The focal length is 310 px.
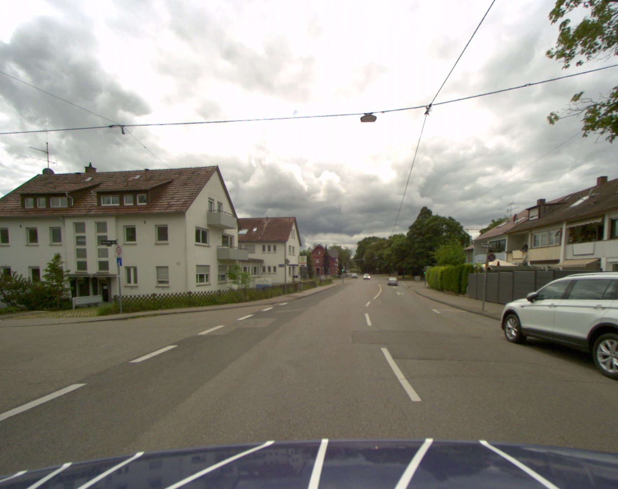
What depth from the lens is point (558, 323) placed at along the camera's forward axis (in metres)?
5.42

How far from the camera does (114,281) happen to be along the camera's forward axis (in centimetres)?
2333

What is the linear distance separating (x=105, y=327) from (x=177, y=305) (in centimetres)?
450

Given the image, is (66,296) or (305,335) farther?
(66,296)

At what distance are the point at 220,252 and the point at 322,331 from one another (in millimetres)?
20355

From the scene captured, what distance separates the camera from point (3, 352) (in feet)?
28.3

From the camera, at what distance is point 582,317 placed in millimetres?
4869

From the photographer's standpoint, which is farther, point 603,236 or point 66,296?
point 66,296

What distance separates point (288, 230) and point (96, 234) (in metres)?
27.0

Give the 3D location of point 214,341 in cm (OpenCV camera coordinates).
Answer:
(-263, 274, 852)

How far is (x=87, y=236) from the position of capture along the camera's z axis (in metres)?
23.9

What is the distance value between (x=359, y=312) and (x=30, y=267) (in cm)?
2696

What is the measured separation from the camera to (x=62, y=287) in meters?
24.4

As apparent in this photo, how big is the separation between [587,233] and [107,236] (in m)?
35.1

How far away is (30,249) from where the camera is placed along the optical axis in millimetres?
25124

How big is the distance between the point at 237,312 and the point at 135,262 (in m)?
12.4

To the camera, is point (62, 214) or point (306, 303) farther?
point (62, 214)

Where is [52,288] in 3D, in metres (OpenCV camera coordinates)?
(-16.59, 2.94, 20.80)

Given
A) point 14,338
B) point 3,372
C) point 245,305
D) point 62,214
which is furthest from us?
point 62,214

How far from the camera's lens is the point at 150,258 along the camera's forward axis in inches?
911

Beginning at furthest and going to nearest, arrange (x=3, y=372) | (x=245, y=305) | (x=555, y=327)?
(x=245, y=305)
(x=3, y=372)
(x=555, y=327)

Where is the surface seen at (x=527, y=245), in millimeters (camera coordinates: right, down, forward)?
(20407, 159, 27861)

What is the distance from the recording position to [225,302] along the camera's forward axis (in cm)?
1846
